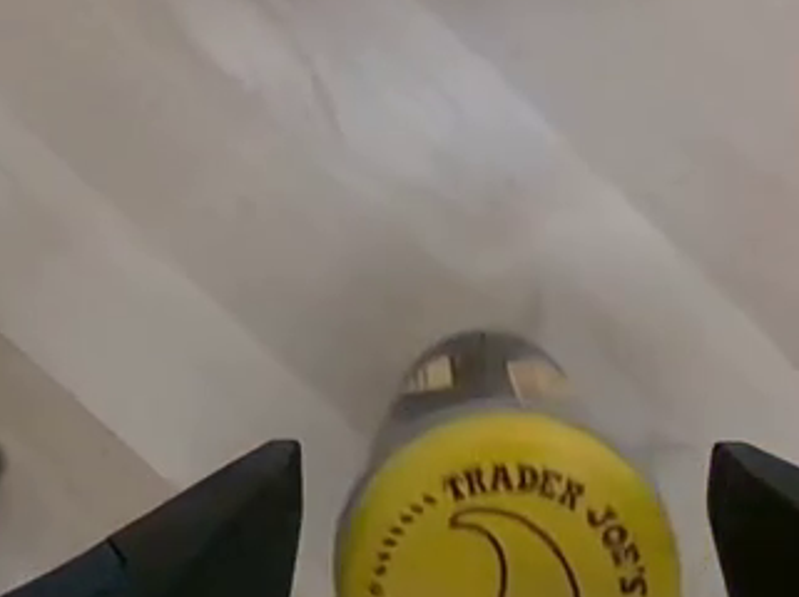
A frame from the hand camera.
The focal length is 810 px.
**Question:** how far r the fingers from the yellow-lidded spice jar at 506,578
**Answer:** 0.6 in.

